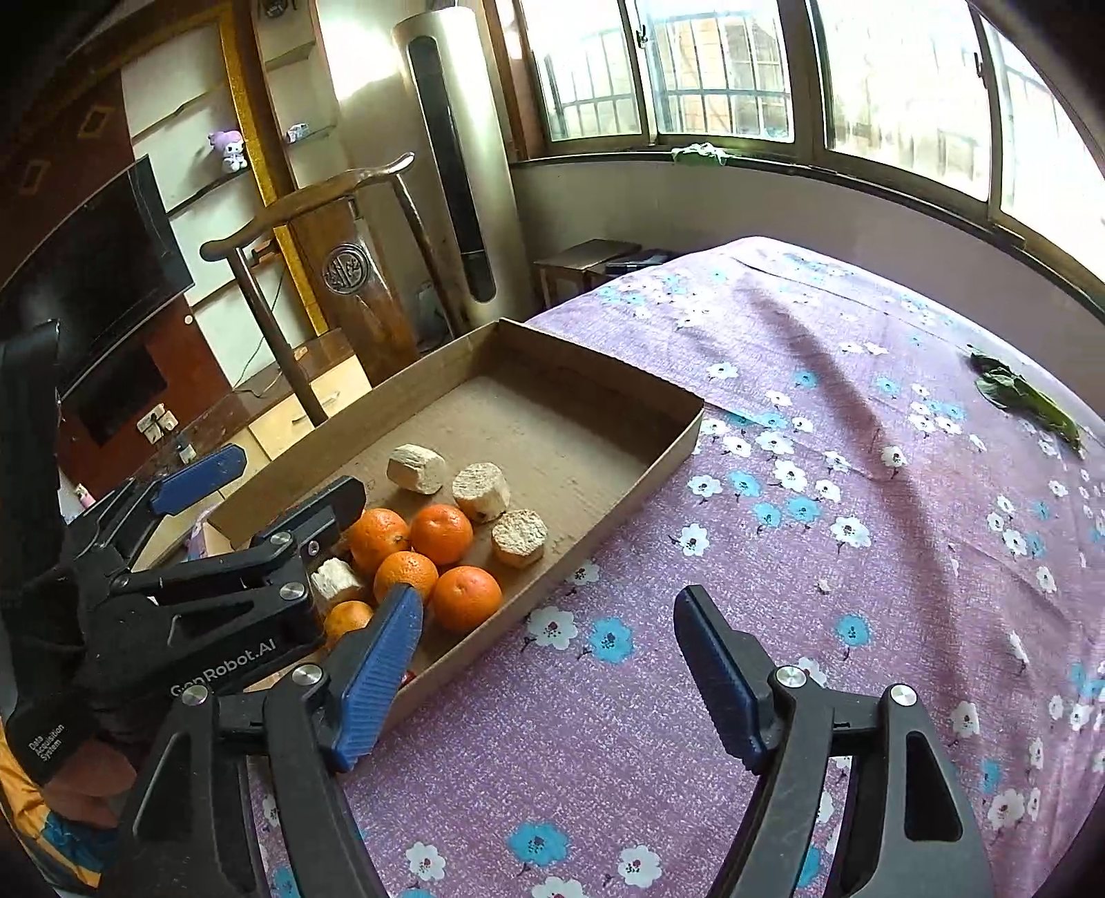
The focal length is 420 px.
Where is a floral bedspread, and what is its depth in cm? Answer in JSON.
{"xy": [861, 512], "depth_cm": 20.8}
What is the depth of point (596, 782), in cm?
14.5
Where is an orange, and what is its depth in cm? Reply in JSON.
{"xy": [466, 597], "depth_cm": 19.2}
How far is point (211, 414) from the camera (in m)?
1.475
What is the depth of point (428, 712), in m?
0.178
